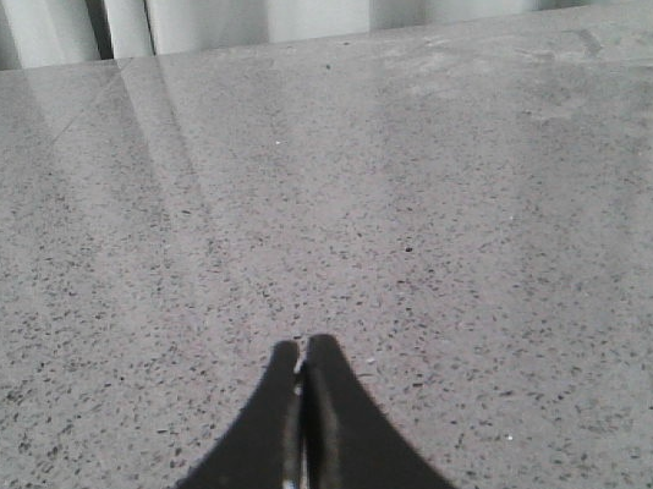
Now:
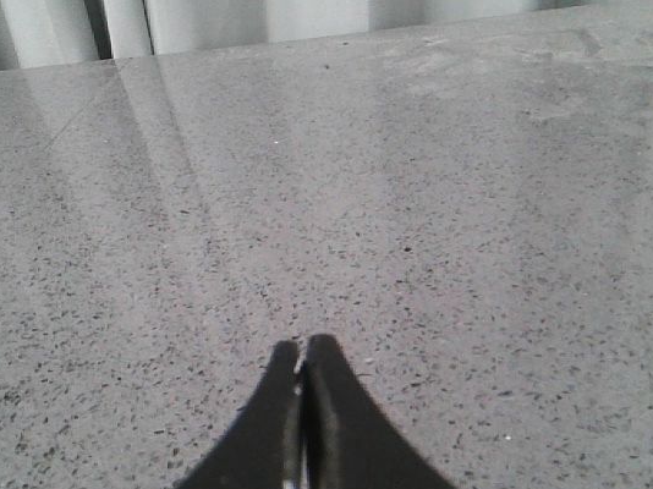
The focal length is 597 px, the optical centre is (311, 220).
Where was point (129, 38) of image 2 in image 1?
[129, 38]
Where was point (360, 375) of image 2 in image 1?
[361, 376]
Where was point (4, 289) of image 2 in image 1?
[6, 289]
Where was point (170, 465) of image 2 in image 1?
[173, 464]
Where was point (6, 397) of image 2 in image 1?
[9, 397]
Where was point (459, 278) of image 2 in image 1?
[460, 278]
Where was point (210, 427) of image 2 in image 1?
[213, 426]
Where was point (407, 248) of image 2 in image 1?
[409, 249]
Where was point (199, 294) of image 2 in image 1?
[201, 294]
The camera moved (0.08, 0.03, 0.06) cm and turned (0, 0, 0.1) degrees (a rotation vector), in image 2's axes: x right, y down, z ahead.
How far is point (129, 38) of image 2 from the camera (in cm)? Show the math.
Same point in image 1: (129, 38)
Lens distortion: small
Corrected for the turn = (129, 38) rotated by (0, 0, -0.1) degrees = (129, 38)
Shift in x = 129 - 129 = 0 px, too small to triangulate
Estimated depth ~ 63.3 cm
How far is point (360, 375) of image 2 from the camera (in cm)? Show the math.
Same point in image 1: (361, 376)
Lens distortion: small
Corrected for the turn = (361, 376) rotated by (0, 0, -0.1) degrees = (361, 376)
Shift in x = 361 - 360 = 1 px, too small to triangulate
Estimated depth ~ 21.6 cm
